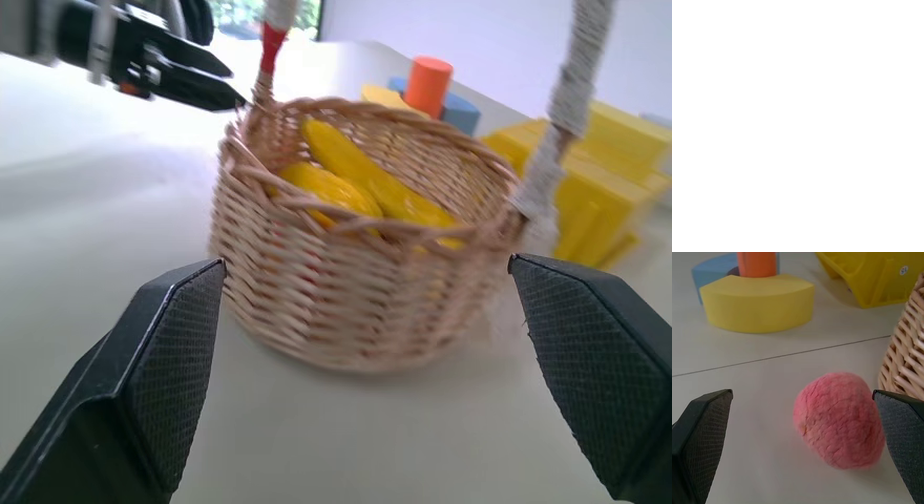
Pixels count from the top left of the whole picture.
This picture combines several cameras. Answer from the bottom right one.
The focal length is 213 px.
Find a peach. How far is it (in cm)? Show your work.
Location: (840, 421)
Opposite edges: (822, 376), (853, 468)
Size in pixels = √((853 - 822)² + (468 - 376)²) = 97 px
Actual size ≈ 6.0 cm
Depth = focal length × actual size / size in pixels = 213 × 6.0 / 97 = 13.2 cm
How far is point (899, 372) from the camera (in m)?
0.160
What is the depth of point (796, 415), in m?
0.144
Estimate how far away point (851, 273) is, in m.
0.286
